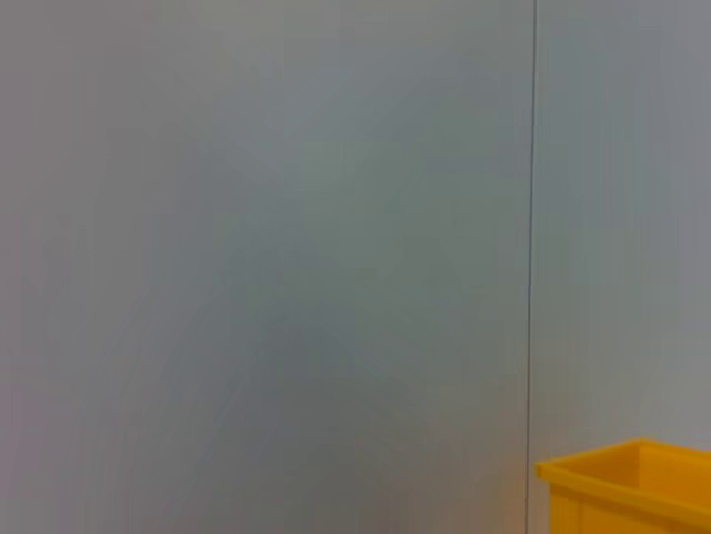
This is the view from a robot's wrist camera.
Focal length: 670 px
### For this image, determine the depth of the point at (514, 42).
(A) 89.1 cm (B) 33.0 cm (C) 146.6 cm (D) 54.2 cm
D

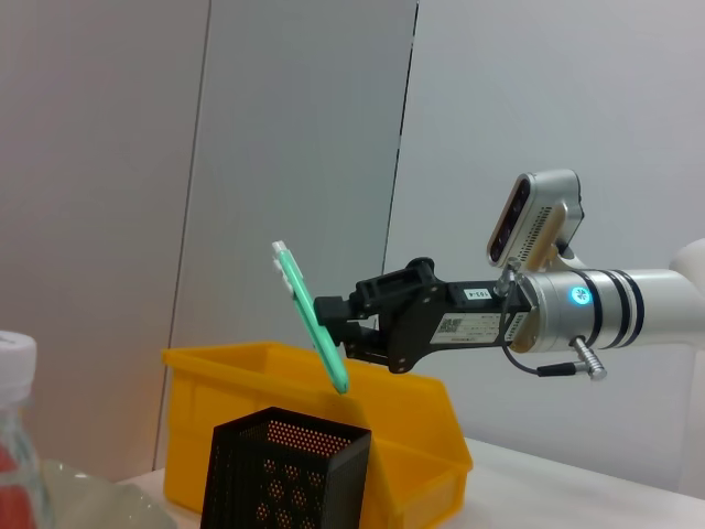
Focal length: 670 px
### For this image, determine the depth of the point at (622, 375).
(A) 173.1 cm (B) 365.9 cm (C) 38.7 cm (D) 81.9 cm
D

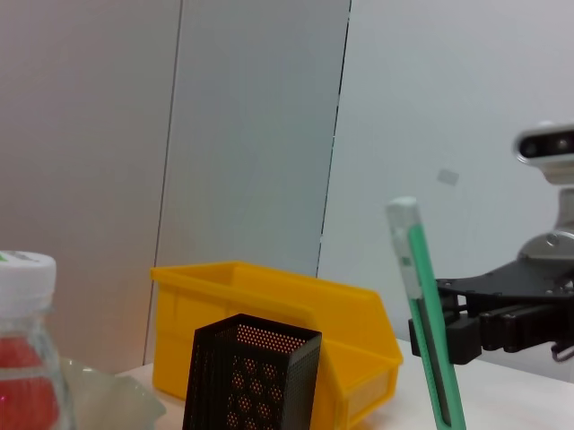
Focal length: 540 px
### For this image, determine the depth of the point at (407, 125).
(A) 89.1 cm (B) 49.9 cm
A

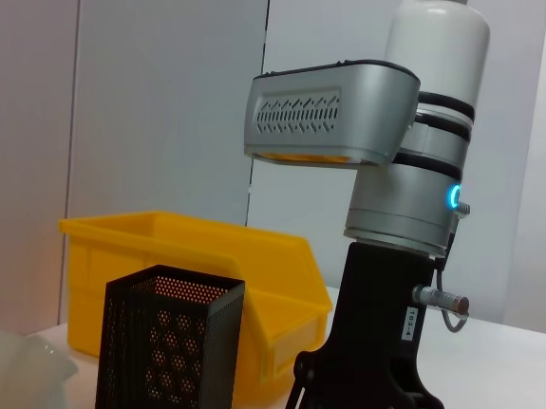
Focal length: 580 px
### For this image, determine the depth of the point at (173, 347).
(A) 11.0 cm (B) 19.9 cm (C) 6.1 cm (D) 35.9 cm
D

